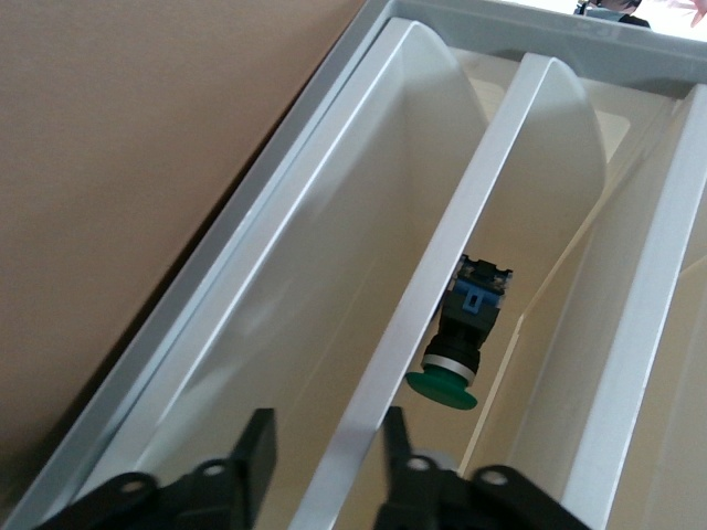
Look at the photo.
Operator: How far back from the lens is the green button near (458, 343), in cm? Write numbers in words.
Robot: Twenty-two centimetres
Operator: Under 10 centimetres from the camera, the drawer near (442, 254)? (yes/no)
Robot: No
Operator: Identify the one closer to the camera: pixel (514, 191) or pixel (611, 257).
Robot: Pixel (611, 257)
